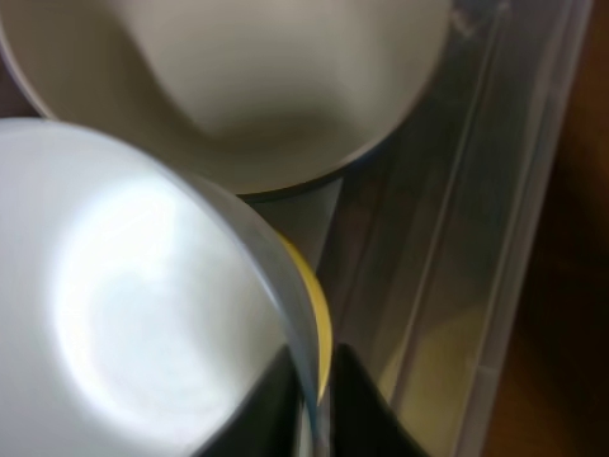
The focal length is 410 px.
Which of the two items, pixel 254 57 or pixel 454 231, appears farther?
pixel 454 231

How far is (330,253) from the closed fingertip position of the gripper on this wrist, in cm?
14.6

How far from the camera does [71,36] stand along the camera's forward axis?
17.4cm

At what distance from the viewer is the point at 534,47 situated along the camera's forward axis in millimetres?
265

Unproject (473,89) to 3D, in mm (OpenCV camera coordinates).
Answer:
(108, -88, 258)

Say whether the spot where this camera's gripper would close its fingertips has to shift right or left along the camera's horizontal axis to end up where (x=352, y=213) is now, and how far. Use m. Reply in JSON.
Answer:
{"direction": "right", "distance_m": 0.027}

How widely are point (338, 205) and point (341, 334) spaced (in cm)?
7.4

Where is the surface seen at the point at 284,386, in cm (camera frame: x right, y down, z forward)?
(-0.4, 2.9, 7.7)

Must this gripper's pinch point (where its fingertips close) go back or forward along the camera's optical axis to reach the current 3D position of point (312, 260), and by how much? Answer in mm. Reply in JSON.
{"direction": "forward", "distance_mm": 142}

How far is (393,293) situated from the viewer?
239mm

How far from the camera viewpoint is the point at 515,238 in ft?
0.813

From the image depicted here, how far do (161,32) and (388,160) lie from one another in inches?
5.66

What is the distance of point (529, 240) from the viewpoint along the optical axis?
0.814 ft

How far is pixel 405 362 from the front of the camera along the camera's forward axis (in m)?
0.234

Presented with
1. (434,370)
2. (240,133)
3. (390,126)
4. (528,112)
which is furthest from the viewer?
(528,112)

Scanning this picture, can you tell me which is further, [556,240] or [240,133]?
[556,240]

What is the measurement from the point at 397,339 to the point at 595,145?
17.9 cm

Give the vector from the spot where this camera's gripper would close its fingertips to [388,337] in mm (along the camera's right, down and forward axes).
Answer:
(47, 28, 141)

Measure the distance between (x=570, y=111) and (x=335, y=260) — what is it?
18.2 centimetres

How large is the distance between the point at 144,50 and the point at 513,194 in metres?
0.227

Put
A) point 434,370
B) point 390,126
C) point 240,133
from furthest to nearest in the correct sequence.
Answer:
point 434,370, point 240,133, point 390,126

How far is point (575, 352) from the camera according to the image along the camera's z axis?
0.241 m

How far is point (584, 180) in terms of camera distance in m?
0.255

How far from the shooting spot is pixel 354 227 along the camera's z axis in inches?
9.51

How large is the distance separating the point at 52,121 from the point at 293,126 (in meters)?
0.108

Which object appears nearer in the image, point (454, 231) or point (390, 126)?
point (390, 126)

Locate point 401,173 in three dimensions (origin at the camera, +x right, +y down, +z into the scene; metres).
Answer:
(0.059, -0.033, 0.248)
